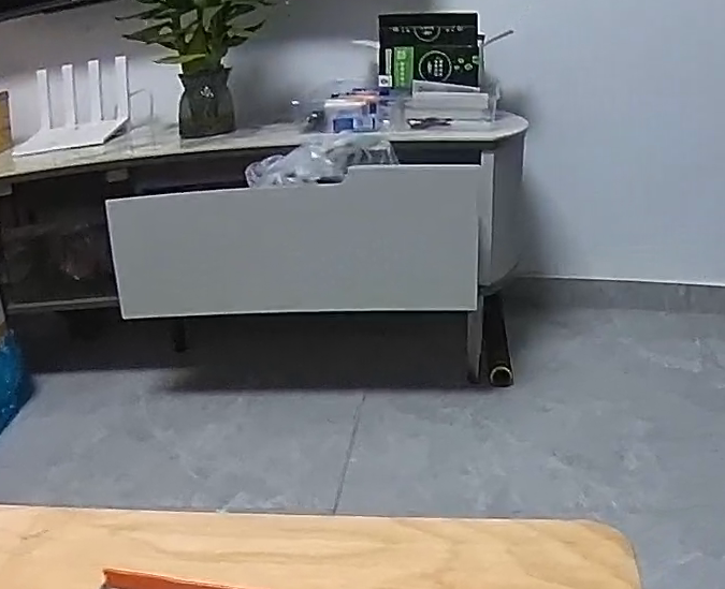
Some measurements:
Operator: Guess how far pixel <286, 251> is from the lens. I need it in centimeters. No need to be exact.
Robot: about 127 cm
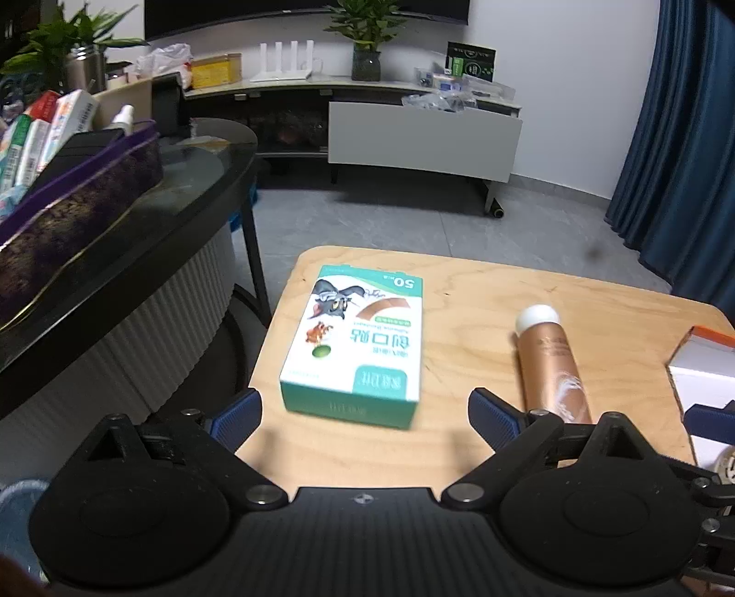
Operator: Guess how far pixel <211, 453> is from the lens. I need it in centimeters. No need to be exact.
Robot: about 7 cm
